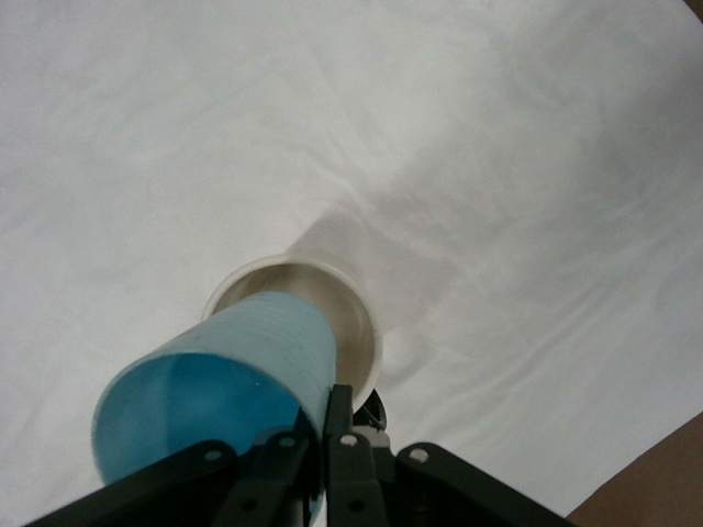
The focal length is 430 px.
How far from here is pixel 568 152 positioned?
0.926 feet

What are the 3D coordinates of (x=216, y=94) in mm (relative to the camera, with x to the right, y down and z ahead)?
(-89, -112, 273)

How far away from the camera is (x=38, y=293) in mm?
292

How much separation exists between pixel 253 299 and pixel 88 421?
0.21 metres

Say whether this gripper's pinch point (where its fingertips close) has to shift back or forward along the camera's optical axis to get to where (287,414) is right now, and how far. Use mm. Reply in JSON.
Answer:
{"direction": "forward", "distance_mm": 42}

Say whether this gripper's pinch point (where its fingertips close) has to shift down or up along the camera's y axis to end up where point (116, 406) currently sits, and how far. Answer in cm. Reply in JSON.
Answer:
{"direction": "up", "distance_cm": 1.8}

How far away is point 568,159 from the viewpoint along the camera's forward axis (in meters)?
0.28

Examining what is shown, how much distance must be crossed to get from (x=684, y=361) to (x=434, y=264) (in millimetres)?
199

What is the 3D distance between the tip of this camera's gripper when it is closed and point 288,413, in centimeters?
4.9

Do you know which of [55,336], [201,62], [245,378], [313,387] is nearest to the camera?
[313,387]

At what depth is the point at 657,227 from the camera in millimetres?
290

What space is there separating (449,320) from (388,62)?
0.581ft

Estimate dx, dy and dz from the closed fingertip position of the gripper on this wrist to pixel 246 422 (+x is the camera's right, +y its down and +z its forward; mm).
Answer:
(-40, 9, 32)

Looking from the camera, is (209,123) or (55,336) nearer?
(209,123)

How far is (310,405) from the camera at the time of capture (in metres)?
0.13

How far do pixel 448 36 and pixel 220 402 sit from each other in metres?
0.25

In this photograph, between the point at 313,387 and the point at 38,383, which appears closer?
the point at 313,387

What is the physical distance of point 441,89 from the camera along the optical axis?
0.28 metres

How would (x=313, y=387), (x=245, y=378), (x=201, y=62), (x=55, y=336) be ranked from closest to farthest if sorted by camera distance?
(x=313, y=387), (x=245, y=378), (x=201, y=62), (x=55, y=336)

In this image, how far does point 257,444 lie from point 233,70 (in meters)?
0.24

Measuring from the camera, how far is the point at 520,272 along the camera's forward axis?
0.967ft

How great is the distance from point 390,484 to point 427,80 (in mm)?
246

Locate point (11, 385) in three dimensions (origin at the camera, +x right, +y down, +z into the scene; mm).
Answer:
(-246, 84, 303)

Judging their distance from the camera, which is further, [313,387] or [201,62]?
[201,62]

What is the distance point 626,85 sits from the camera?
0.28m

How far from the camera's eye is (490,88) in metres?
0.28

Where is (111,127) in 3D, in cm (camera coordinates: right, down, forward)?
(-15.8, -9.1, 27.5)
